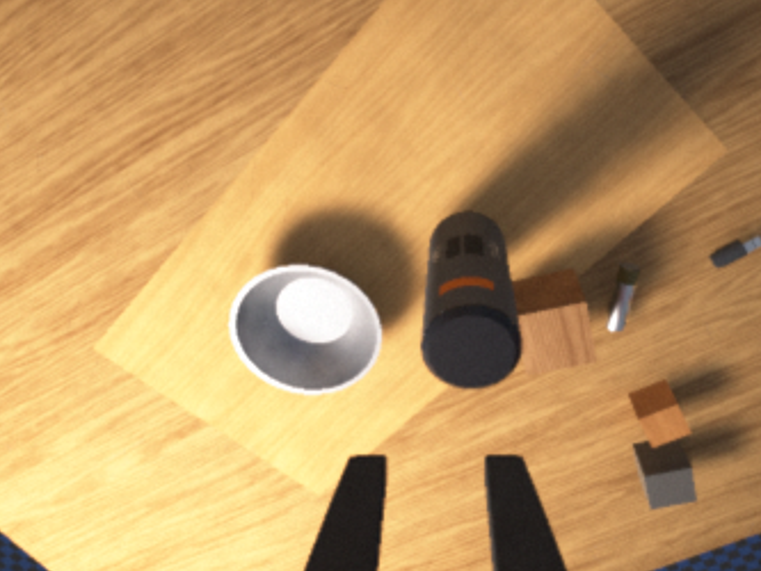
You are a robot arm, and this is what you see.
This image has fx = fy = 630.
### side-to-side offset of the plug at pixel (734, 250) from fingertips
(in inches)
right: 8.0 inches

### Lateral offset direction of the battery at pixel (622, 295) relative to the TCP: left or right?
right

### Q: lateral offset of the cube at pixel (659, 414) from the end effector's fingertips. (in inches)
right: 6.5 inches

